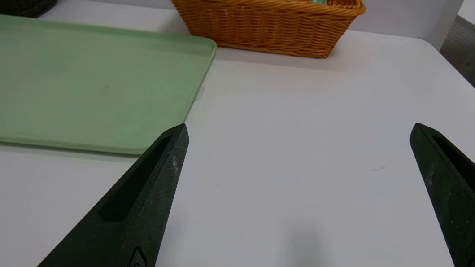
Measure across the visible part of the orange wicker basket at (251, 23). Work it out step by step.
Actual span ≈ 24.9 cm
Edge pixels: (183, 19), (353, 19)
Span in the image = 353 - 183 = 170 px
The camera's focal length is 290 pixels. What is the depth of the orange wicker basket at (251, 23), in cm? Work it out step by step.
Distance = focal length * actual span / span in the image = 290 * 24.9 / 170 = 42.5 cm
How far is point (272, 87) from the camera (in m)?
0.382
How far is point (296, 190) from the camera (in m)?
0.252
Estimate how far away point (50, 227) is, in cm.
20.4
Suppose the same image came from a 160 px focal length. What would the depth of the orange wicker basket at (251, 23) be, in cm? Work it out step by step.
Distance = focal length * actual span / span in the image = 160 * 24.9 / 170 = 23.4 cm
